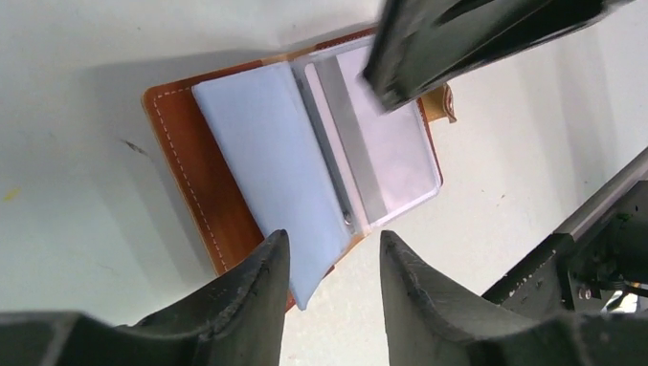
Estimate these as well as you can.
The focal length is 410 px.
Operator: What distance is point (246, 34) from the camera at? Reply in plain English.
Robot: Maybe 193 mm.
Operator: what depth is point (291, 208) at
Reply in plain English.
Robot: 176 mm from the camera.
Operator: Taking 100 mm as the threshold, is point (158, 254) beyond it from the camera?
Robot: yes
Operator: Judge whether point (568, 20) lies more than 90 mm away from the camera.
Robot: yes
Operator: From this vantage point, how far off is point (414, 315)? Reply in plain English.
Robot: The depth is 79 mm.
Operator: Estimate the distance that separates point (291, 208) and point (246, 34). Reply in plain English.
Robot: roughly 84 mm
Operator: Which is farther from the spot the photo was taken from, point (567, 180) or point (55, 56)? Reply in plain English.
Robot: Point (567, 180), by depth.
